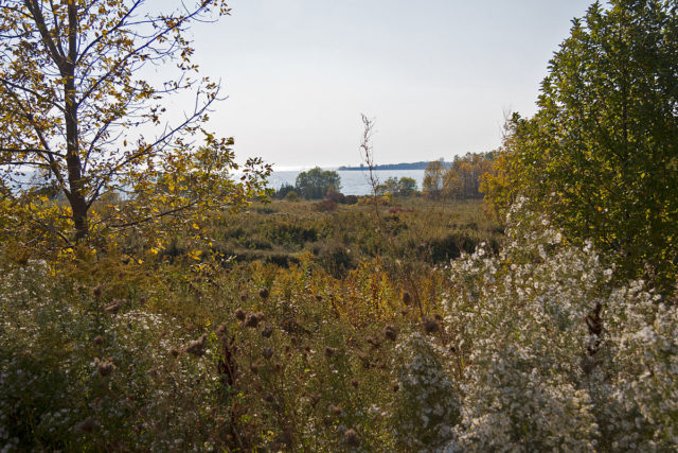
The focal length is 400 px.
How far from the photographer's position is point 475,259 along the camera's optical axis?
2959mm

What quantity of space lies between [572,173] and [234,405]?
13.8 ft

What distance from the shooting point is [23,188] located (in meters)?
4.73

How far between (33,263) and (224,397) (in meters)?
2.13

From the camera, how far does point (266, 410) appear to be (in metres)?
2.67

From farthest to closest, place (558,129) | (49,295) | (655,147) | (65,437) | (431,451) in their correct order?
(558,129), (655,147), (49,295), (65,437), (431,451)

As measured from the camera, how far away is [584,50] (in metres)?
4.39

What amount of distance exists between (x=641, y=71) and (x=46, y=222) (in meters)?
7.05

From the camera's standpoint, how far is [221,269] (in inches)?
202

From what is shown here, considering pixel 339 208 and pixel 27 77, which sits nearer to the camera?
pixel 27 77

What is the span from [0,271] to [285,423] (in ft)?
11.0

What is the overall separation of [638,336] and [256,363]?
2.15 m

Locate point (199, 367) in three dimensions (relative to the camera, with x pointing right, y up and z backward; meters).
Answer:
(-0.94, -0.95, -2.70)

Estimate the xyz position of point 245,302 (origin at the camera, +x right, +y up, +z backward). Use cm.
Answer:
(-89, -73, -380)

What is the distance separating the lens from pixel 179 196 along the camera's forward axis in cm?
505

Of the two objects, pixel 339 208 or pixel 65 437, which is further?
pixel 339 208

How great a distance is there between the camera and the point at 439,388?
84.4 inches

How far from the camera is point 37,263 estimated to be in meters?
3.61

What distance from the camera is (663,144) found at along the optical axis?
3875 millimetres

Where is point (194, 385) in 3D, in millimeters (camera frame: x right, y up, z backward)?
(-967, -1062, -2676)

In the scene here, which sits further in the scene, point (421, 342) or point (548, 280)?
point (548, 280)

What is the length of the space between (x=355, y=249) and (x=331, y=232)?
11.9 feet

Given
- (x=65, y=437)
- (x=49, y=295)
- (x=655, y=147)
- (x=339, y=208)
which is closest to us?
(x=65, y=437)
